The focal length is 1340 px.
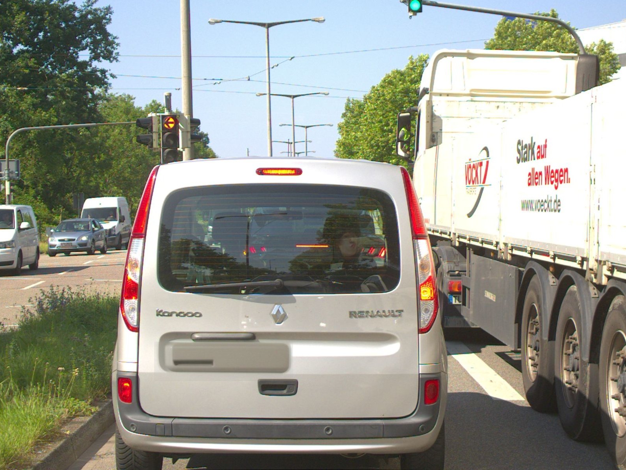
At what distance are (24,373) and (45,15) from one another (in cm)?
7031

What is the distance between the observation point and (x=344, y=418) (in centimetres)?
667

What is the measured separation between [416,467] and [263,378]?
0.90 meters

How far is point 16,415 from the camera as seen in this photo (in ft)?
26.7

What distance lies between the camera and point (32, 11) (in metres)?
71.3

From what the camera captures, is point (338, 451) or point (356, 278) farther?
point (356, 278)

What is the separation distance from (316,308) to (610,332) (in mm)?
2202

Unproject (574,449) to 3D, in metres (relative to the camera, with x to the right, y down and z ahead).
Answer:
(1.68, 1.37, 8.64)

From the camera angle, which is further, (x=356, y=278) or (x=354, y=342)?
(x=356, y=278)

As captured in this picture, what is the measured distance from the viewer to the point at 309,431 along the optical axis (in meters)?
6.67

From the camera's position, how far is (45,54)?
75401mm

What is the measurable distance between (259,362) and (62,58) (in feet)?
231

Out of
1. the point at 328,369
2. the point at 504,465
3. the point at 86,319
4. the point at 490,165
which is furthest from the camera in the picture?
the point at 86,319

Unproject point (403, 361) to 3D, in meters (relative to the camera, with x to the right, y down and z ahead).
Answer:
(0.45, 0.62, 6.63)

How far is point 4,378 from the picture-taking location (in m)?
10.1

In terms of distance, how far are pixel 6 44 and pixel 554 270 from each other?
69.3m

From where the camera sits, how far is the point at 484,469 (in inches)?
311

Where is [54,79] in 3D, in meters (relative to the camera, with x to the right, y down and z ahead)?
(-14.29, -8.50, 73.81)

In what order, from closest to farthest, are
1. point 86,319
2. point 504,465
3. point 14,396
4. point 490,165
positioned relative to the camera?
point 504,465, point 14,396, point 490,165, point 86,319

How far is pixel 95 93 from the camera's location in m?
77.9

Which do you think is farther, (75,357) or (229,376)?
(75,357)

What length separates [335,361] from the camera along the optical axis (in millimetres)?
6675

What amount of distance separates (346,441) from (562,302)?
3375 millimetres
